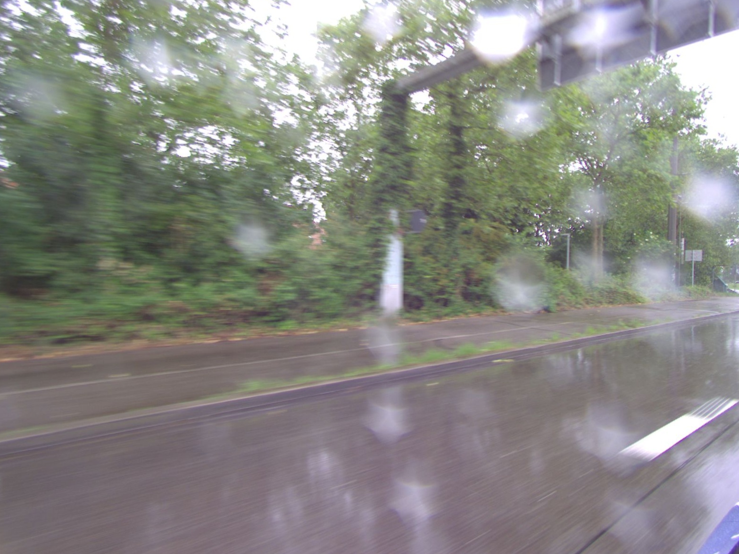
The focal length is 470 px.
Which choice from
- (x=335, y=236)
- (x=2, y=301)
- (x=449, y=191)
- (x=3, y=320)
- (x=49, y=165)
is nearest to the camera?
(x=3, y=320)

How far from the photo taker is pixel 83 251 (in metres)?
9.25

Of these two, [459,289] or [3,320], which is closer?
[3,320]

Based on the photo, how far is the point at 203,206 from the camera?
10.3m

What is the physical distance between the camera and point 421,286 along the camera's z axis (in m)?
13.3

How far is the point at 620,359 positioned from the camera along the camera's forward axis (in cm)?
853

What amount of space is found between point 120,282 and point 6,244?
176 cm

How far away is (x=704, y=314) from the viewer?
17.2 m

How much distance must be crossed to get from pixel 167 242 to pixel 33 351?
3.43 m

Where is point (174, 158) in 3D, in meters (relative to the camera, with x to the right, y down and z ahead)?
(-4.40, -2.58, 10.63)

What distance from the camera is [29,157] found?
936 centimetres

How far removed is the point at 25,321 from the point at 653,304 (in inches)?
902

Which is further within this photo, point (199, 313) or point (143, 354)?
point (199, 313)

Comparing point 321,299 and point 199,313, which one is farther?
point 321,299

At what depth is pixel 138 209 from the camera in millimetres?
9488

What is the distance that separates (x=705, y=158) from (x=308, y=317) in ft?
143

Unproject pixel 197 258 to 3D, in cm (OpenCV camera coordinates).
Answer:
(-368, -38, 1006)

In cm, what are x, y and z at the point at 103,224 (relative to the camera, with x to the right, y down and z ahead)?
(-477, -91, 846)

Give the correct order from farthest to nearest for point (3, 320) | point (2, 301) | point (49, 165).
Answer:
1. point (49, 165)
2. point (2, 301)
3. point (3, 320)

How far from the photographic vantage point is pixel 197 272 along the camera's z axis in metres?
9.99

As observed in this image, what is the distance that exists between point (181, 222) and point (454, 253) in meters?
8.57

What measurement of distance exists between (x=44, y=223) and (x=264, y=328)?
500 centimetres

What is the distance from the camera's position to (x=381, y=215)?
12346 mm
